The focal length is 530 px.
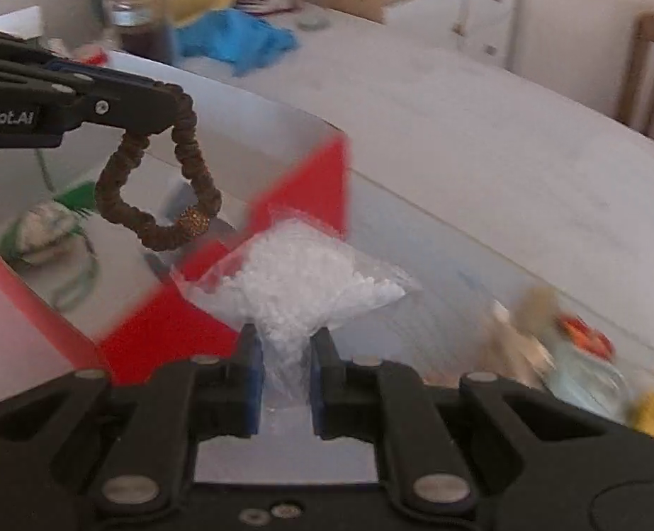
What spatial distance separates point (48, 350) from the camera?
13.43 inches

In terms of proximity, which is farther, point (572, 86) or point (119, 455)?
point (572, 86)

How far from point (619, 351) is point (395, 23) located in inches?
25.39

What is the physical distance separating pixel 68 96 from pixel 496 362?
0.847ft

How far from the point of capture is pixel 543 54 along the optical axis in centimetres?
117.5

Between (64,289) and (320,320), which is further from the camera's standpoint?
(64,289)

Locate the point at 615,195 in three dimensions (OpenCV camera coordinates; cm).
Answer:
(28.6, -6.3, 46.3)

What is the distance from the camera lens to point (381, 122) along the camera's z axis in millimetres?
544

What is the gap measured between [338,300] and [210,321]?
0.16 m

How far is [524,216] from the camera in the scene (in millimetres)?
442

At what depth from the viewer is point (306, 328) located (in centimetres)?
13.9

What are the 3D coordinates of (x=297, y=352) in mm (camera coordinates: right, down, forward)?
(-7, 23, 135)

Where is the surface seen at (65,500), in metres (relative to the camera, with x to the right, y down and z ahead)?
(-0.030, 0.028, 0.052)

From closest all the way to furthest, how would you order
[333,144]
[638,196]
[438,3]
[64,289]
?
[333,144], [64,289], [638,196], [438,3]

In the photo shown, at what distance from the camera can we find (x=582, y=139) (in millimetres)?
524

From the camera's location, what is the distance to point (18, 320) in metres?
0.36

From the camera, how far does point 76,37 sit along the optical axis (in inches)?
28.86

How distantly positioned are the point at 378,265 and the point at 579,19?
1.22 m

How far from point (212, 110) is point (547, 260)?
0.30 m

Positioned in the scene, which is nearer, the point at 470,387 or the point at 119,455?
the point at 119,455

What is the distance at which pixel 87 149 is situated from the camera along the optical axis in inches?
18.58

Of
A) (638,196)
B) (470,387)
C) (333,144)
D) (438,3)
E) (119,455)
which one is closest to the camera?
(119,455)
